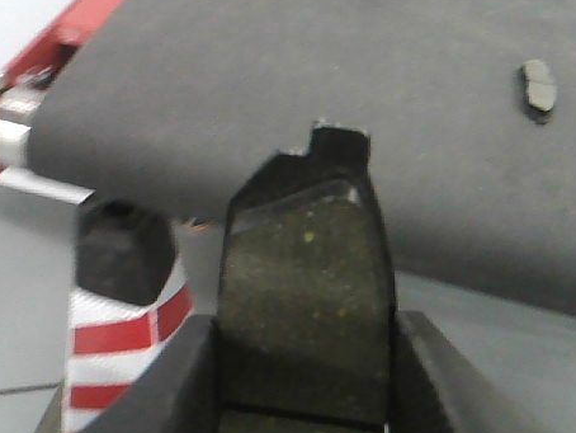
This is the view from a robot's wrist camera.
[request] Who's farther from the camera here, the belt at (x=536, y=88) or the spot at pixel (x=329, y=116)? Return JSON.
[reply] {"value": "belt at (x=536, y=88)"}
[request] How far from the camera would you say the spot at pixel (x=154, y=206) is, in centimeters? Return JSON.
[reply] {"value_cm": 63.2}
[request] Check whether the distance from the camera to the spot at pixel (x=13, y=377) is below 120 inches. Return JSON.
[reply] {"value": true}
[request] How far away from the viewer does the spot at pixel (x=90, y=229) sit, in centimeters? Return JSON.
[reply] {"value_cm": 72.1}
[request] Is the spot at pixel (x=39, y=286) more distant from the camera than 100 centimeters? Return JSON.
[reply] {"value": true}
